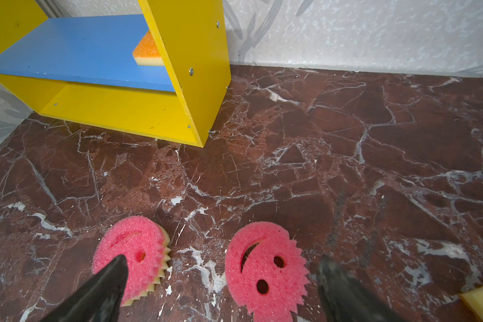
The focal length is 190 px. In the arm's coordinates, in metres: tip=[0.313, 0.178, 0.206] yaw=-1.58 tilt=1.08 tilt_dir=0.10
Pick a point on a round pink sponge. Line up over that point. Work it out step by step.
Round pink sponge: pixel (266, 271)
Spot straight below the gripper: (242, 281)
Error right in the image ≈ 0.029 m
Error up in the image ≈ 0.009 m
Image right, in the arm's axes = (cos(yaw), sin(yaw)) = (cos(-1.58), sin(-1.58)) = (-0.009, -1.000)
Image up, in the arm's axes = (-sin(yaw), cos(yaw)) = (1.000, -0.009)
Move = error right × image right + error up × image up = 0.029 × (-0.009, -1.000) + 0.009 × (1.000, -0.009) = (0.009, -0.029) m
New position = tip + move = (0.313, 0.178) + (0.009, -0.029) = (0.322, 0.149) m
Distance to move = √(0.009² + (-0.029)²) = 0.030 m
Lined up to begin with (within 0.02 m)? 0.030 ≥ 0.02, so no
